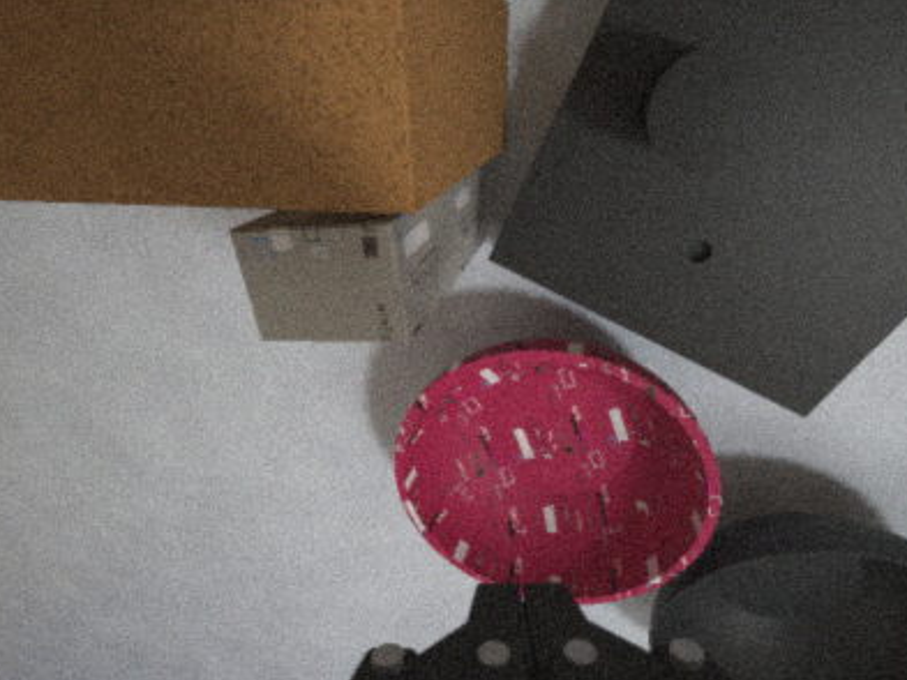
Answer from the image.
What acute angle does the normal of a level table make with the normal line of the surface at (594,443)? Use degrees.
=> 0 degrees
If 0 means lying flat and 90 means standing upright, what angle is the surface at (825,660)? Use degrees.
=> 46 degrees
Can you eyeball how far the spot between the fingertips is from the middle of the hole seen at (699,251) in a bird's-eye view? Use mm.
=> 53 millimeters
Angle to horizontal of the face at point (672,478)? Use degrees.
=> 52 degrees
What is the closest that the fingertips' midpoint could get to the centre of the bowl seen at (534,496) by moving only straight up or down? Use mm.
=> 86 millimeters
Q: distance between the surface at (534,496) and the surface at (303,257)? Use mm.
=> 209 millimeters
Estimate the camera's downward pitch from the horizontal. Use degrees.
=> 61 degrees
